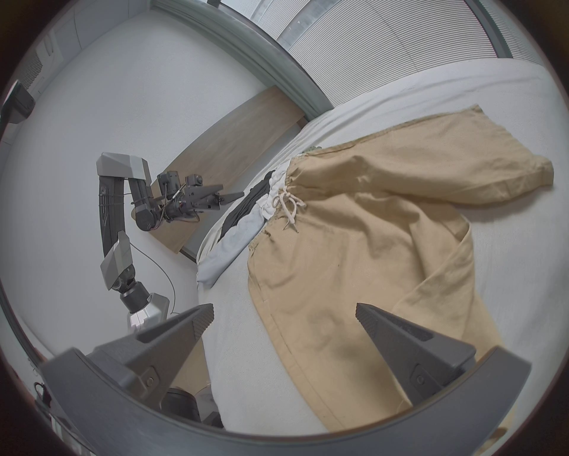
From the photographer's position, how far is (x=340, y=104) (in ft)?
3.107

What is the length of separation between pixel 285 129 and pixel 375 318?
52.63 inches

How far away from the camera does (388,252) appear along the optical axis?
13.3 centimetres

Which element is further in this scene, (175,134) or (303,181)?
(175,134)

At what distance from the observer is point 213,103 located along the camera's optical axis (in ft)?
2.815

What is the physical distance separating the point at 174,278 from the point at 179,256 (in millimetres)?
151

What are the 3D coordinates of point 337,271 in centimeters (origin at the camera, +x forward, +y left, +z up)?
(16.6, -6.1, -4.8)

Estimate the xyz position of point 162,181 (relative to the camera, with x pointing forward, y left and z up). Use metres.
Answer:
(0.287, 0.280, 0.110)

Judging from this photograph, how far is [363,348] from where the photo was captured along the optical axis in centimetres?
9.9

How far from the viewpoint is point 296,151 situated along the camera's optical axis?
70.8 cm

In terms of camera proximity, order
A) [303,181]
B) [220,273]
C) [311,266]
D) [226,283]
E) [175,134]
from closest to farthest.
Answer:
[311,266], [303,181], [226,283], [220,273], [175,134]

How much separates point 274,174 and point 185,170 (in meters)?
0.683

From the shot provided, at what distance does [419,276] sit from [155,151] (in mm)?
1256

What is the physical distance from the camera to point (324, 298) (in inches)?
6.17

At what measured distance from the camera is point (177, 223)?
0.822 meters

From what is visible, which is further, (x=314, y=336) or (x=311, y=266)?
(x=311, y=266)

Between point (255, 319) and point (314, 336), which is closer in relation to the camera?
point (314, 336)

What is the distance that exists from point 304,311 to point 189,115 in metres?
1.279

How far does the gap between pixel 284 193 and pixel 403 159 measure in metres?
0.232

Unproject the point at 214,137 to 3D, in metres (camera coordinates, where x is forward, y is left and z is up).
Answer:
(0.871, 0.463, 0.606)

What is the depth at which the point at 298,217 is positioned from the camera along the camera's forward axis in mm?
301

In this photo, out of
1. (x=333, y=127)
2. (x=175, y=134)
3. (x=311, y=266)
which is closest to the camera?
(x=311, y=266)

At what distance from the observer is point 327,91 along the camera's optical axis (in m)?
0.926
